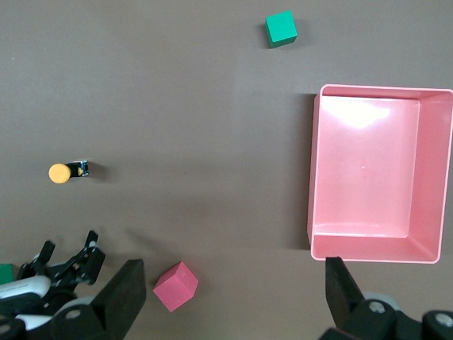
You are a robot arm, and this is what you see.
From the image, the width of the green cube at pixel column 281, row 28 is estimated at 5.3cm.
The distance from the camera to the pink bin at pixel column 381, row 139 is 64.3cm.
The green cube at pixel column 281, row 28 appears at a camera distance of 57.3cm.
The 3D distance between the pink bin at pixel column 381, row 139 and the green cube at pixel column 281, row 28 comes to 30.7cm.
